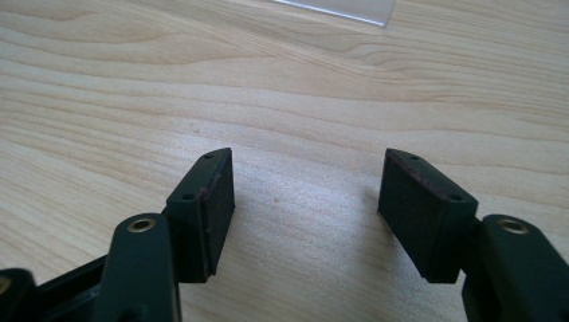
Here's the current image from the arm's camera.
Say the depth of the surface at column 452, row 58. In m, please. ~0.150m
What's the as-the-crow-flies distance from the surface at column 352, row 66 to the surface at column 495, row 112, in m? ~0.070m
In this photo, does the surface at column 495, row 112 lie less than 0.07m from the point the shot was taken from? no
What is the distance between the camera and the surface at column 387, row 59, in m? ~0.149m
